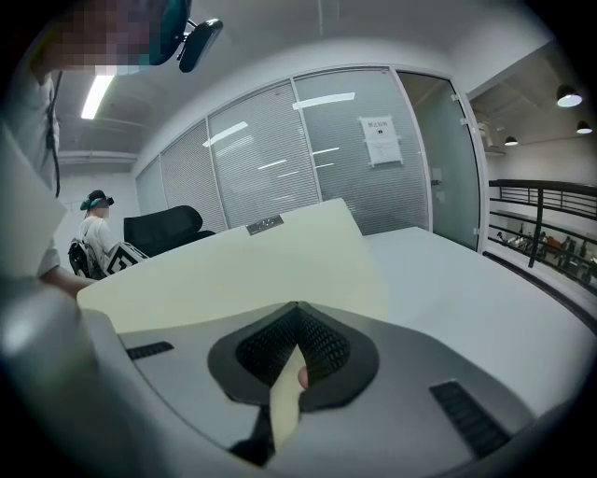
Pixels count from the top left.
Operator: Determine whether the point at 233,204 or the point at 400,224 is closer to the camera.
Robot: the point at 400,224
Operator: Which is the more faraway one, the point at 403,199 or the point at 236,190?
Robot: the point at 236,190
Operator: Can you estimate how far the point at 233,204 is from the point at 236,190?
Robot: 0.15 m
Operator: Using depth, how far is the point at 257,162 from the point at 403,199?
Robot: 1.42 m
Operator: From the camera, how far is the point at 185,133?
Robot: 1.30 m
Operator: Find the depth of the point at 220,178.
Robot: 1.37 m
